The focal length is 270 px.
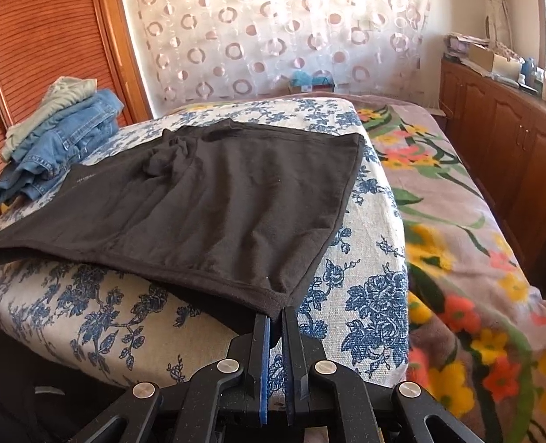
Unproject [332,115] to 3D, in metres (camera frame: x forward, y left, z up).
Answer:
(0.380, -0.089, 0.159)

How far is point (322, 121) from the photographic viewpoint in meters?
0.364

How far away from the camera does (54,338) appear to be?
0.147 m

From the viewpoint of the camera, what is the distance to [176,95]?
2.134 metres

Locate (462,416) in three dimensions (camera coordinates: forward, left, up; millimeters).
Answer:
(251, -286, -283)

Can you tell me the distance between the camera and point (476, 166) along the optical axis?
4.240 feet

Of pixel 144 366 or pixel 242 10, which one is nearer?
pixel 144 366

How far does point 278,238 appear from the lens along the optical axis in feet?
0.585

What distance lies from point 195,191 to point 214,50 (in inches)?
83.72

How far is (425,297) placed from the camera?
1.357ft

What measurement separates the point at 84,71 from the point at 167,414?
4.824ft

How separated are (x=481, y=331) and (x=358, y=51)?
1.997 m

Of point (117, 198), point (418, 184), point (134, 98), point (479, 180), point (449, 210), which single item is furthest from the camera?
point (134, 98)

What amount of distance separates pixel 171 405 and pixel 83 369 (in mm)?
153

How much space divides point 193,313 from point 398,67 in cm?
217.4

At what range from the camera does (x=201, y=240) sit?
0.611ft

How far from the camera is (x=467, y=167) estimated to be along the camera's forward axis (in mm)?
1417

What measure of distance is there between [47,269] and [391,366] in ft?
1.023

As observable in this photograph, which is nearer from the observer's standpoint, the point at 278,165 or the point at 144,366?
the point at 144,366

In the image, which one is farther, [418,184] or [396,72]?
[396,72]

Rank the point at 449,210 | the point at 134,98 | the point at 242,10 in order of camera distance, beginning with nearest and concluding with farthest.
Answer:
the point at 449,210 → the point at 242,10 → the point at 134,98

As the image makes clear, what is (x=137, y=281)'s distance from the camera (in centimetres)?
18.4

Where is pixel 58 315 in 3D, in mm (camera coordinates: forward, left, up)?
(163, 178, -73)
